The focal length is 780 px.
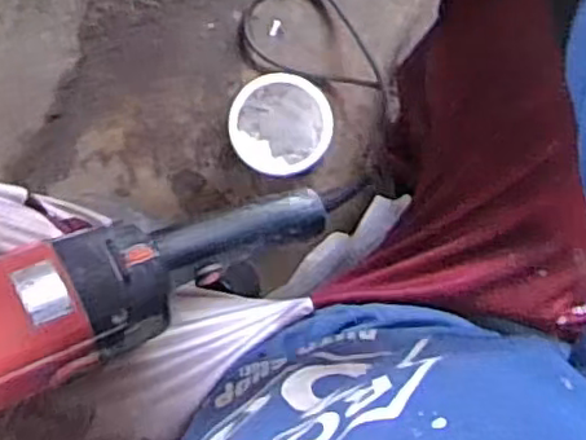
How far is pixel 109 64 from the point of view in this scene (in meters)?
0.894

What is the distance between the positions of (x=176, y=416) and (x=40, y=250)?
14.6 cm

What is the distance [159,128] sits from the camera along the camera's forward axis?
0.897m

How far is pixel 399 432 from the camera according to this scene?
0.849ft

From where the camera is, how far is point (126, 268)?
47.6 centimetres

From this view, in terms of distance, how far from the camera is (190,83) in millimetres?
893

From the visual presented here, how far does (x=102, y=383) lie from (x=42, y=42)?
0.504 metres

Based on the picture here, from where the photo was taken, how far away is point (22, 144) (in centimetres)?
90.7

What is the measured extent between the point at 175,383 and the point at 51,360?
102 mm

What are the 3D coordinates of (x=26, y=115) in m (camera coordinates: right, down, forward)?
(-0.305, -0.119, 0.905)

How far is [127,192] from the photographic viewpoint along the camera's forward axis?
899 mm

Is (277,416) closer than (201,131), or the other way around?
(277,416)

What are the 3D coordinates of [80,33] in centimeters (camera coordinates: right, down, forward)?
(-24.0, -21.2, 89.3)

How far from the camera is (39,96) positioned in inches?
35.56

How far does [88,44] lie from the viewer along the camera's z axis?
89.3 cm

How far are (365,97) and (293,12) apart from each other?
0.125 m

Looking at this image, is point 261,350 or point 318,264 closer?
point 261,350

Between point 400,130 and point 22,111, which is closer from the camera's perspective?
point 400,130

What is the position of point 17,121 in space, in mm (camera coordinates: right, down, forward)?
(-316, -114, 907)

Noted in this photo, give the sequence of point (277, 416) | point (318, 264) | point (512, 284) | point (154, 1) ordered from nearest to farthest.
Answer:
point (277, 416), point (512, 284), point (318, 264), point (154, 1)

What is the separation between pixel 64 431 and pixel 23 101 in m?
0.494

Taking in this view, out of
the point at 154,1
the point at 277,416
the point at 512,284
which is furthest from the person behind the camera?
the point at 154,1

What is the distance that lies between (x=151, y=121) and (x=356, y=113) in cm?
23.3
